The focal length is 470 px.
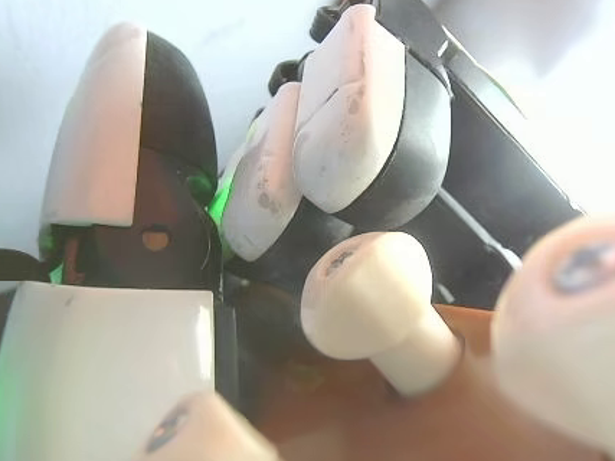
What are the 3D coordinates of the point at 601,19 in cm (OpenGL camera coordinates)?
(22.1, 16.1, -32.7)

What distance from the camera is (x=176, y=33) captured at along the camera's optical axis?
33.5 cm

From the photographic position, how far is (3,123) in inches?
13.62

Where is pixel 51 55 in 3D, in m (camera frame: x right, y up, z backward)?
(-0.148, 0.103, -0.308)

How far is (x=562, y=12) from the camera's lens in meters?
0.35

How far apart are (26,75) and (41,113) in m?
0.04

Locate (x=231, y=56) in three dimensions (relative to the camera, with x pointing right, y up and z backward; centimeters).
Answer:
(-5.8, 13.5, -38.6)

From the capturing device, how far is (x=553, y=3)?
1.155 ft

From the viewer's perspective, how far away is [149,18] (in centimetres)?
31.1

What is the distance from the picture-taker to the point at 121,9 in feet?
0.97

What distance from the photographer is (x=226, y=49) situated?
0.37m

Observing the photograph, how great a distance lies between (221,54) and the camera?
14.78 inches

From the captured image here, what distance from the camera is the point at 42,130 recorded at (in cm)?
37.3
